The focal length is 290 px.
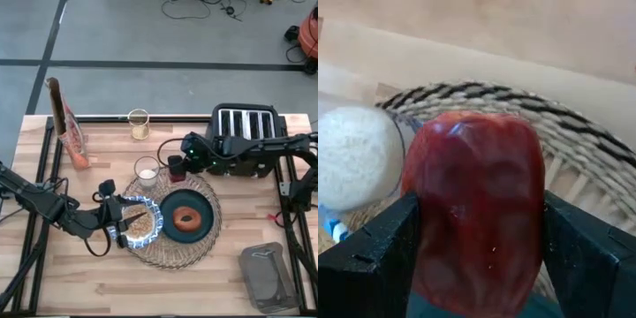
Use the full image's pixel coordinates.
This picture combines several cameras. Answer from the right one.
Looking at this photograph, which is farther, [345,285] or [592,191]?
[592,191]

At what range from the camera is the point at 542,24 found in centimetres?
18.9

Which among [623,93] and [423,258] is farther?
[623,93]

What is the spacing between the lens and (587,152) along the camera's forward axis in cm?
17.5

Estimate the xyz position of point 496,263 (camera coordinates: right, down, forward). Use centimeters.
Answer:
(0.6, 3.4, 9.3)

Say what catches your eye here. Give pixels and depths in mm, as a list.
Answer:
- small red fruit (476, 212): 91 mm

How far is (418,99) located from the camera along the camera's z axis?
0.23m

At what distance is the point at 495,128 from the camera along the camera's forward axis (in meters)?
0.10

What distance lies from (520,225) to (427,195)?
0.03 metres

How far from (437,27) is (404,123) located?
8.6 cm

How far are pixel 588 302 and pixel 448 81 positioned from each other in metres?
0.18

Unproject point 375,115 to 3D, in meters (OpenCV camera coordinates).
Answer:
(-0.064, -0.027, 0.176)

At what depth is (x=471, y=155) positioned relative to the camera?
0.302 ft

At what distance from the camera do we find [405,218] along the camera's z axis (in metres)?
0.08

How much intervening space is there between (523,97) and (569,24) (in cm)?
5.2

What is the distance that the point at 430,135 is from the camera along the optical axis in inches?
3.88

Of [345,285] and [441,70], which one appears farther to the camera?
[441,70]

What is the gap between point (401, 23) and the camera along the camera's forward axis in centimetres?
23.9
